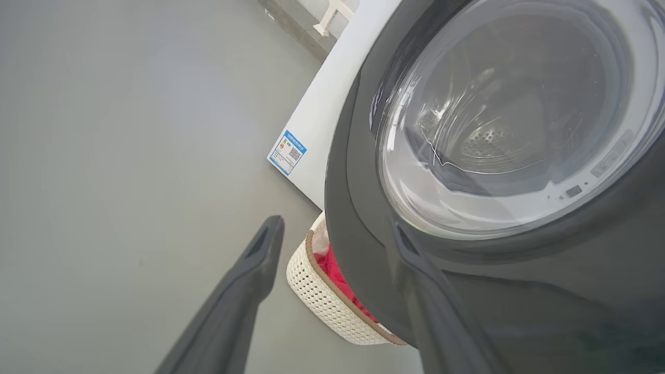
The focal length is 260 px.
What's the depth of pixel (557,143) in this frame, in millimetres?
About 436 millimetres from the camera.
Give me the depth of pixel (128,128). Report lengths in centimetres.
Somewhere near 56.1 centimetres.
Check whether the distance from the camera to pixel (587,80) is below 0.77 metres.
yes
